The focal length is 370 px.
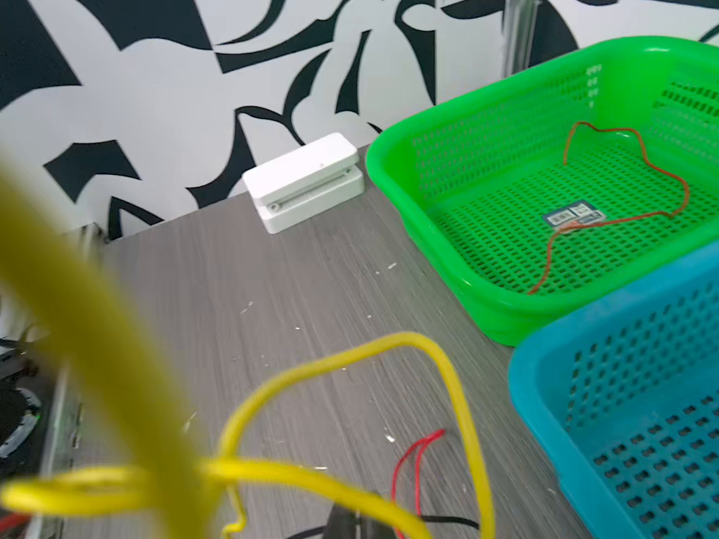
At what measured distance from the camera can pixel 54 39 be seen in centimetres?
43.5

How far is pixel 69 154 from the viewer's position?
0.500m

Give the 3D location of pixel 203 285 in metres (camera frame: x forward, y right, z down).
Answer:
(0.426, -0.179, 0.019)

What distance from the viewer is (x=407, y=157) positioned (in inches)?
15.65

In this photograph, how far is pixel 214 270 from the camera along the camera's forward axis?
0.441 meters

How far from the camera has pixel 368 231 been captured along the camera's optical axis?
1.436 feet

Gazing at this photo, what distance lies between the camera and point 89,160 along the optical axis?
0.512m

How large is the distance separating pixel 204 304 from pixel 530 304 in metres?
0.331

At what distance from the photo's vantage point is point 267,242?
0.457 meters

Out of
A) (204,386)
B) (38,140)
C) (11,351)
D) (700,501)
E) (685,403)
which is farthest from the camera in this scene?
(38,140)

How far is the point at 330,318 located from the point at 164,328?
18.2 centimetres

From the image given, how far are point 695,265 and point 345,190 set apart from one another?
1.153 feet

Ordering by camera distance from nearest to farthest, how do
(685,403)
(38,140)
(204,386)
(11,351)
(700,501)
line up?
(700,501), (685,403), (204,386), (11,351), (38,140)

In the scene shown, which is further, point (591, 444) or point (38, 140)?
point (38, 140)

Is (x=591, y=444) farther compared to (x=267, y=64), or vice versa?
(x=267, y=64)

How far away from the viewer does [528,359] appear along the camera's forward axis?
187 millimetres

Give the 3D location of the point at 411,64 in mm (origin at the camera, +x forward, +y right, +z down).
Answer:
(601, 82, -298)

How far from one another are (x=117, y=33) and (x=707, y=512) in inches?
26.40

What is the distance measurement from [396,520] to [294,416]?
9.47 inches

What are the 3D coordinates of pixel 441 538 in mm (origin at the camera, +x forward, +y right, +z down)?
(225, 53, 161)

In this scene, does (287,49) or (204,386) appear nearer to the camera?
(204,386)

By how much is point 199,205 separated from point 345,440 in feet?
1.505

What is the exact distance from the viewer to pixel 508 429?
0.861 ft
